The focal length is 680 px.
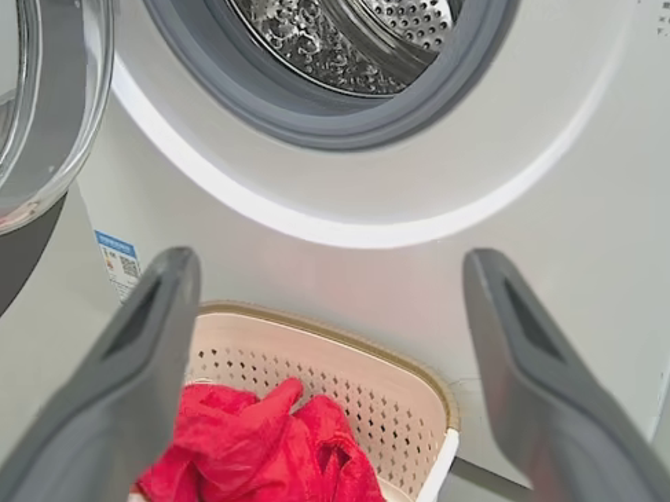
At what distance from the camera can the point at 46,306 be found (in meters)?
0.857

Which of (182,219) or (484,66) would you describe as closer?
(484,66)

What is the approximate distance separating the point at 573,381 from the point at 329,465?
0.498m

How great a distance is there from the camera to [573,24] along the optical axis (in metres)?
0.402

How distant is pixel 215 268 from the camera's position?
643 millimetres

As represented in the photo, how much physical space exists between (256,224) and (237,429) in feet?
0.575

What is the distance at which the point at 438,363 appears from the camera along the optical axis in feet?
1.851

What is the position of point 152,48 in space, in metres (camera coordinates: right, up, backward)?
(-0.155, 0.171, -0.565)

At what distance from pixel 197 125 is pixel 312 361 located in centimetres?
23.1

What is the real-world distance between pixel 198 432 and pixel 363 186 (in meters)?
0.228

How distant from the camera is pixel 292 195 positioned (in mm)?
571

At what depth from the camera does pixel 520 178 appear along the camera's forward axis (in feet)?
1.506

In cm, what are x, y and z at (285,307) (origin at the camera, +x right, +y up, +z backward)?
(-4.7, -5.2, -61.9)

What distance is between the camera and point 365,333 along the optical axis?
23.13 inches

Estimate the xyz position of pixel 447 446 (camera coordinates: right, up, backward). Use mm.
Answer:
(78, -137, -476)

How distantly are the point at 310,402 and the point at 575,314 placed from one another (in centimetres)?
25.2

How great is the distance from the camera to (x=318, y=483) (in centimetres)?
53.6

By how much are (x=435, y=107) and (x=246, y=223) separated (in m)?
0.201

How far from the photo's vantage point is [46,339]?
2.641ft
